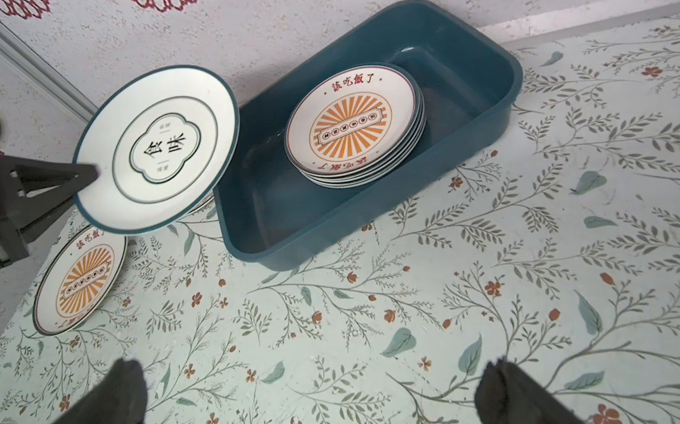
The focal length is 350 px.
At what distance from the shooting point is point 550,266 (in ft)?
1.064

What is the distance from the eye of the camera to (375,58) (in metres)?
0.512

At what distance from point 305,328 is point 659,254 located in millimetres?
313

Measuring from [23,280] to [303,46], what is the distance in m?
0.667

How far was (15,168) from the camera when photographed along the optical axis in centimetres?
29.8

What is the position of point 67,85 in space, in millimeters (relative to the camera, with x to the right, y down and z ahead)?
(-575, -249, 691)

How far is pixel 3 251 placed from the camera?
303mm

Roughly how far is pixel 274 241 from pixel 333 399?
17.9 centimetres

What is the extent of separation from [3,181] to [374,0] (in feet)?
1.526

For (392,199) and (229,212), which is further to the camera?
(229,212)

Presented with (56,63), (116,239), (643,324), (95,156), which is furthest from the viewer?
(56,63)

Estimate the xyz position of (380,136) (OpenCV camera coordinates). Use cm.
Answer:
(4.8, -8.6, 42.2)

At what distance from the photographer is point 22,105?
2.116 ft

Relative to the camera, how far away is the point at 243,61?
59.0cm

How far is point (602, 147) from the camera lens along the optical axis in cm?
35.6

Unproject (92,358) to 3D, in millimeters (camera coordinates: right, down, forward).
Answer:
(-330, 181, 467)

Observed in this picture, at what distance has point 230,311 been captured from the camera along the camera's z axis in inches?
16.59

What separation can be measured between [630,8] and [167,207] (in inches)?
22.56

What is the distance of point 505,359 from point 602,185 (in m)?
0.178

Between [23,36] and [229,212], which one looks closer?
[229,212]

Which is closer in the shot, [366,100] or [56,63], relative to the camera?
[366,100]

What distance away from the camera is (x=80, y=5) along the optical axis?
535 mm

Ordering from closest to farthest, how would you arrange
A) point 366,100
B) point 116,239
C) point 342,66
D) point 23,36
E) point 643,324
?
point 643,324 → point 366,100 → point 342,66 → point 116,239 → point 23,36
